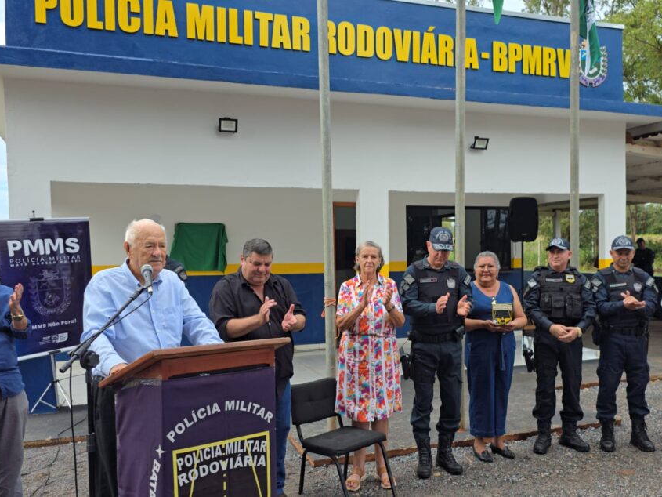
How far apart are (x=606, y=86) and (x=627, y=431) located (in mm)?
5358

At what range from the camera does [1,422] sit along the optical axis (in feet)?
11.3

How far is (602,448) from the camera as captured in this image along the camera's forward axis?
15.7 ft

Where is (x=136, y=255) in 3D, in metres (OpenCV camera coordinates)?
(-0.97, 0.04, 2.87)

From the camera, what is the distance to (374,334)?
4.12 metres

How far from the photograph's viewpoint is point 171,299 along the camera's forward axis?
296 centimetres

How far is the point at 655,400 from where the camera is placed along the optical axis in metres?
6.29

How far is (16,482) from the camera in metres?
3.51

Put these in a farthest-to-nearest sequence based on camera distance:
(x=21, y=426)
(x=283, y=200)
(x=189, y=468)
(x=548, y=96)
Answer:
(x=283, y=200) > (x=548, y=96) > (x=21, y=426) > (x=189, y=468)

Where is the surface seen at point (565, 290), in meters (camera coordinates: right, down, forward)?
(1.98, 0.35, 4.73)

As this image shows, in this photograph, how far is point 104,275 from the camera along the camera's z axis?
284 cm

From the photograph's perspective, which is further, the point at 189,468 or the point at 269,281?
the point at 269,281

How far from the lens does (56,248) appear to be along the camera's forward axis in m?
5.41

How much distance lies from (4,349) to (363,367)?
7.60ft

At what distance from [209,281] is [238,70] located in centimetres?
371

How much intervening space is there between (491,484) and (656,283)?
470 inches

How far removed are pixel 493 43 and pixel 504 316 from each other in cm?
480

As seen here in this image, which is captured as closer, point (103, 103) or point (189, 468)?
point (189, 468)

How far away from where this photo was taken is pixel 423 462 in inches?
170

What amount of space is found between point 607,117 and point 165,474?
25.5 ft

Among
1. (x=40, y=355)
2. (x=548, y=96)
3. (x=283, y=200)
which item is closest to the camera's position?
(x=40, y=355)

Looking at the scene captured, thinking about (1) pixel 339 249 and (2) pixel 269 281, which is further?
(1) pixel 339 249

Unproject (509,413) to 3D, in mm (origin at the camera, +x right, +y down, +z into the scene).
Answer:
(1824, 1684, 5739)
